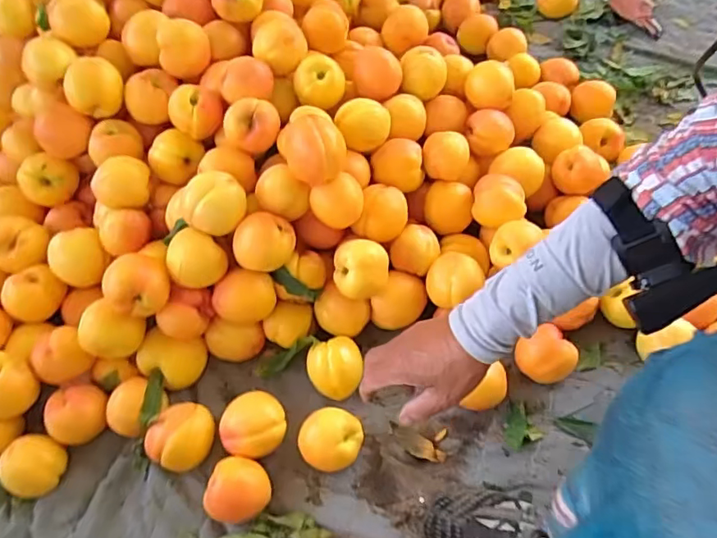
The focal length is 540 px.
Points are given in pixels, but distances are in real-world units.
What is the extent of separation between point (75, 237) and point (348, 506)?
431 millimetres

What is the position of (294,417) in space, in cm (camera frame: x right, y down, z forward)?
(-7.4, 17.1, 62.0)

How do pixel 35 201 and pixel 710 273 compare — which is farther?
pixel 35 201

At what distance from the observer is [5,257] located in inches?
24.44

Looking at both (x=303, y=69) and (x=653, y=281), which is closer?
(x=653, y=281)

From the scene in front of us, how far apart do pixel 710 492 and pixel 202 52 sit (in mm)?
660

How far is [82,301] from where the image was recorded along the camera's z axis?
649mm

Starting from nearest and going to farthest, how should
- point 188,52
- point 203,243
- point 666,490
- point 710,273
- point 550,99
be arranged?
point 666,490
point 710,273
point 203,243
point 188,52
point 550,99

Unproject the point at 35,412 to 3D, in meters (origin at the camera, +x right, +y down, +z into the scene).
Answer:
(-0.368, 0.163, 0.611)

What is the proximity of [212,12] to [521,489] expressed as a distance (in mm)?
678

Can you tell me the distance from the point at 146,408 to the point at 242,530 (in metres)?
0.165

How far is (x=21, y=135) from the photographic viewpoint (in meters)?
0.695

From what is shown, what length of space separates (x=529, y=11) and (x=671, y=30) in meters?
0.243

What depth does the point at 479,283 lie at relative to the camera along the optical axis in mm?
593

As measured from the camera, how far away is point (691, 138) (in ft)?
1.085

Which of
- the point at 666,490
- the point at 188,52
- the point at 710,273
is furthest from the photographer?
the point at 188,52

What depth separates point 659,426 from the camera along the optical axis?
0.146 m

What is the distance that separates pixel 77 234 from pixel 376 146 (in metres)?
0.364

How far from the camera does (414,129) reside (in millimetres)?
671

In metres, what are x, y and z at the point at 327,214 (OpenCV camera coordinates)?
(-0.034, -0.060, 0.587)

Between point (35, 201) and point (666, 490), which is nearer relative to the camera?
point (666, 490)

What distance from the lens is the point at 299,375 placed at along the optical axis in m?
0.633

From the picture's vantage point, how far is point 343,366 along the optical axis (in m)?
0.601
